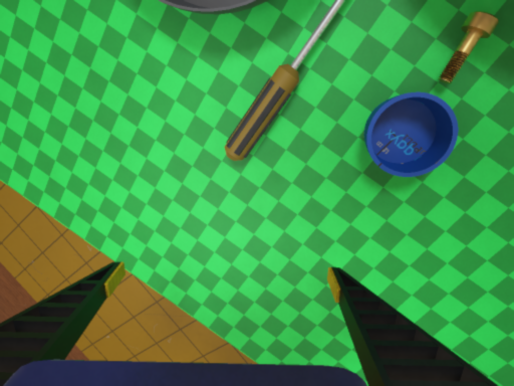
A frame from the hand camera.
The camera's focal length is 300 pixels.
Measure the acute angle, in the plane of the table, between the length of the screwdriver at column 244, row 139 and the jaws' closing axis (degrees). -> 56 deg
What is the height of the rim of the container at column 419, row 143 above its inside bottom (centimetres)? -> 1.7 centimeters
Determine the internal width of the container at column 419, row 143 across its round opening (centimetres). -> 3.2 centimeters
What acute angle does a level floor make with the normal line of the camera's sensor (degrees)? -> 69 deg
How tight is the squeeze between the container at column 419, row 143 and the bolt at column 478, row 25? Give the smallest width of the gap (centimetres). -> 0.9 centimeters
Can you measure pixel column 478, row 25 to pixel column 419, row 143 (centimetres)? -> 5.0 centimeters
